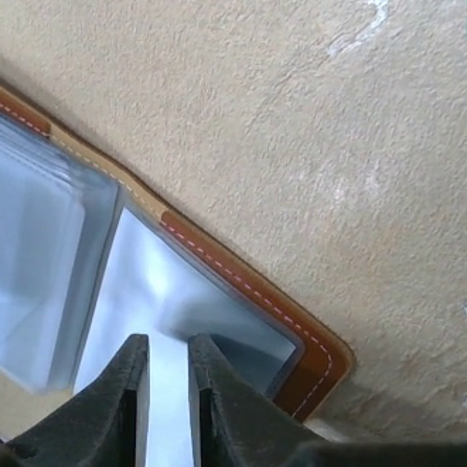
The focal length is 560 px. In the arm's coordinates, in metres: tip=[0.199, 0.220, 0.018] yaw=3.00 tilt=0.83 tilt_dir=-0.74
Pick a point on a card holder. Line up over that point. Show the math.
Card holder: at (53, 256)
Where the gripper would land: (180, 337)
Error right in the picture ≈ -0.041 m
Error up in the picture ≈ 0.016 m
Picture right, in the arm's axes = (cos(yaw), sin(yaw)) = (cos(3.00), sin(3.00)) = (-0.990, 0.141)
Picture up, in the arm's axes = (-sin(yaw), cos(yaw)) = (-0.141, -0.990)
Move = error right × picture right + error up × picture up = -0.041 × (-0.990, 0.141) + 0.016 × (-0.141, -0.990) = (0.038, -0.022) m
Target = tip + move = (0.199, 0.220) + (0.038, -0.022) = (0.237, 0.198) m
Distance to move = √(0.038² + (-0.022)²) = 0.044 m
Already lined up (within 0.02 m)? 0.044 ≥ 0.02, so no
